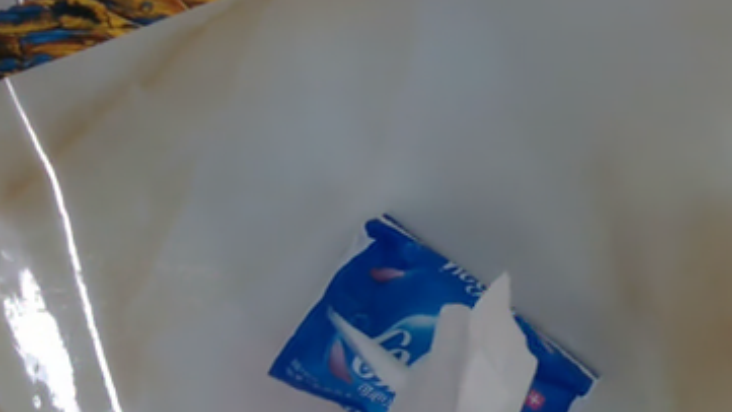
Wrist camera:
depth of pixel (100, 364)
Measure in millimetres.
556
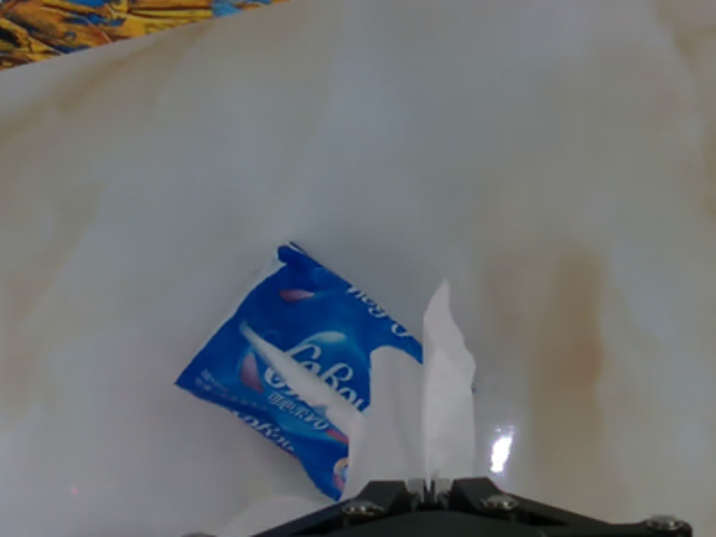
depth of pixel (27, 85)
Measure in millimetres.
492
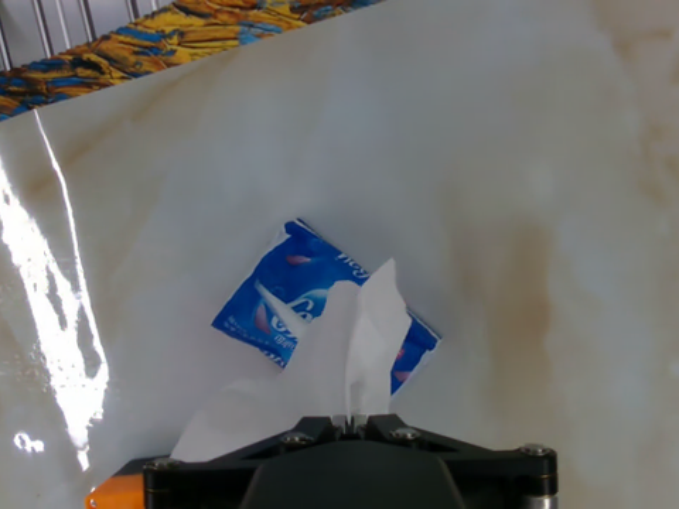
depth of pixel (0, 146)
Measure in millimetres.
538
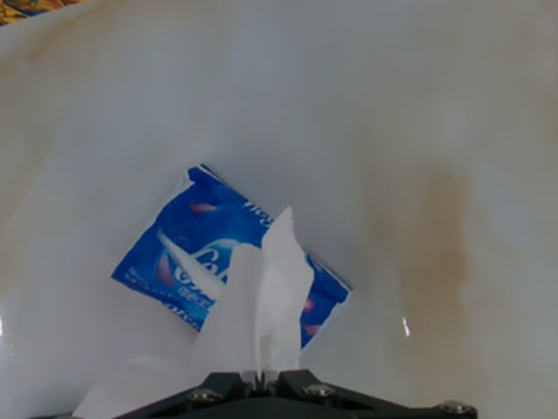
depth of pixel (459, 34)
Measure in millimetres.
435
